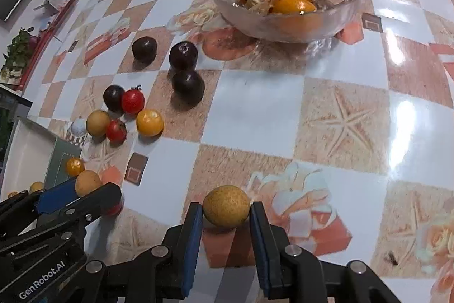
### If this image were shown on a transparent display and viewed from its back, is the small orange tomato @ 75,165 to the right or left of the tan round fruit @ 227,204?
right

### Turning the picture 90 degrees clockwise into portrait, which half would hold the small orange tomato @ 75,165, the bottom or top?
top

### Does reaching the small orange tomato @ 75,165 with the camera take a longer move than reaching the tan round fruit @ 227,204?
yes

### Imagine walking toward the camera from a point far beyond both objects along its line of sight. Which would you reach second, the tan round fruit @ 227,204 or the small orange tomato @ 75,165?
the tan round fruit

